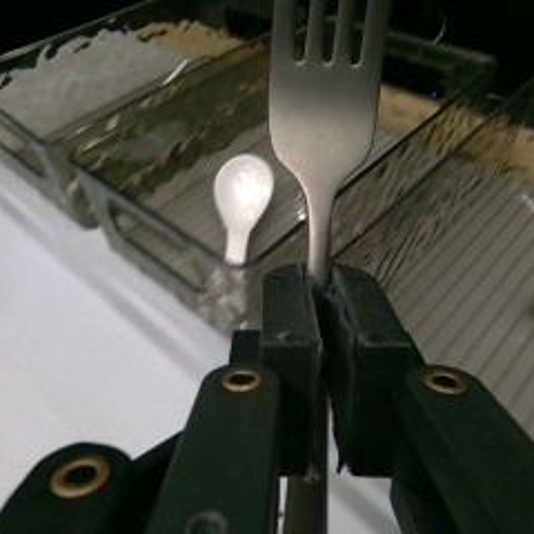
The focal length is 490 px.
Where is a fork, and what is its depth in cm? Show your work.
Position in the image: (325, 101)
Endpoints: (270, 133), (370, 143)
Size in the image = √((370 - 270)² + (143 - 133)²) = 100 px
Real size ≈ 2.2 cm
Depth = focal length · real size / size in the image = 490 · 2.2 / 100 = 10.8 cm
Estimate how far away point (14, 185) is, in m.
0.408
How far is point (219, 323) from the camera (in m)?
0.279
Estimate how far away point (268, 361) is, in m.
0.073
